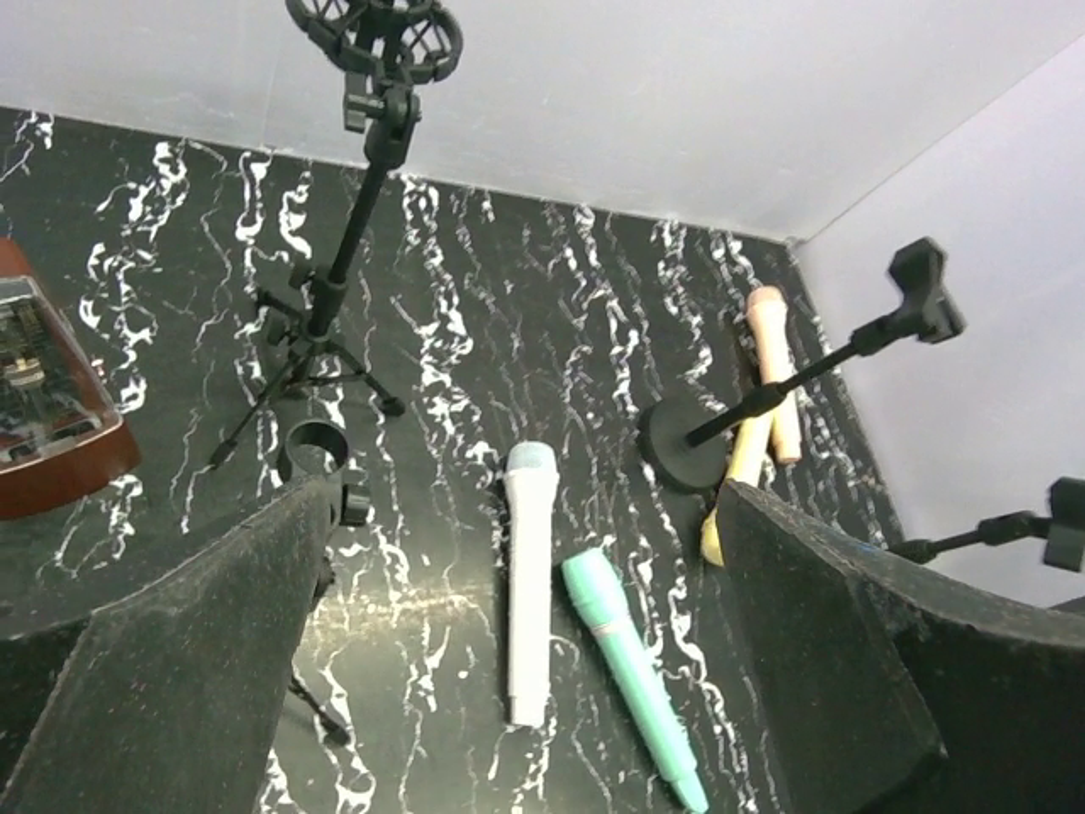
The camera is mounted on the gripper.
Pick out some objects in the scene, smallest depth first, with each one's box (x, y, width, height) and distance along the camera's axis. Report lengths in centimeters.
- black microphone stand: [276, 421, 95, 325], 27.2 cm
- black microphone stand: [210, 75, 210, 393], 31.6 cm
- black tripod: [210, 0, 253, 468], 35.5 cm
- black tripod: [288, 556, 63, 190], 46.9 cm
- black microphone stand: [888, 478, 197, 93], 52.4 cm
- teal microphone: [561, 548, 148, 266], 56.8 cm
- white microphone: [504, 441, 55, 287], 58.2 cm
- black microphone stand: [639, 237, 326, 256], 71.7 cm
- peach microphone: [748, 287, 54, 178], 85.0 cm

